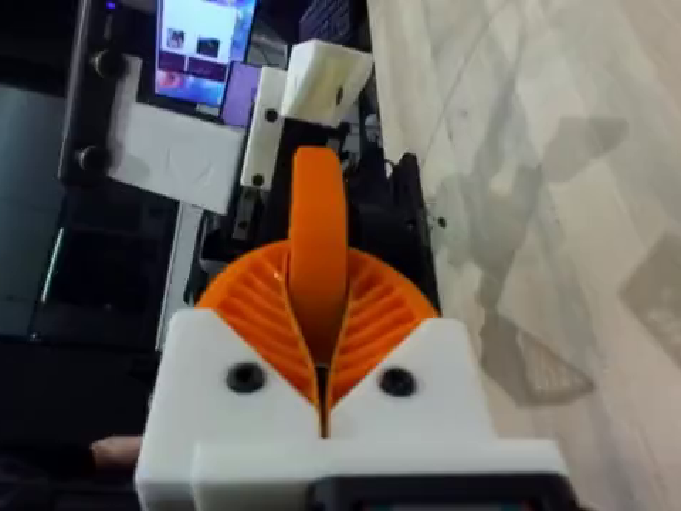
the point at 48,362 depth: 1845 mm.
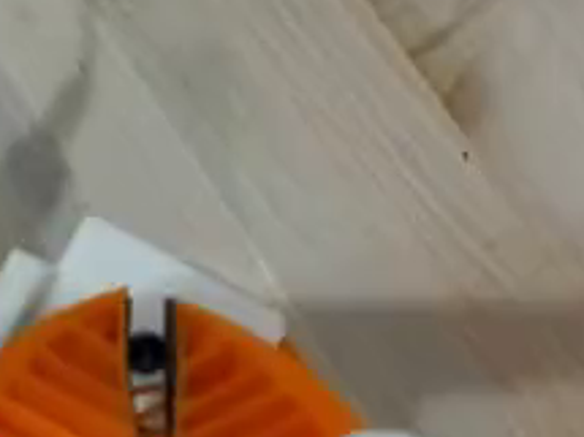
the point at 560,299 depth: 402 mm.
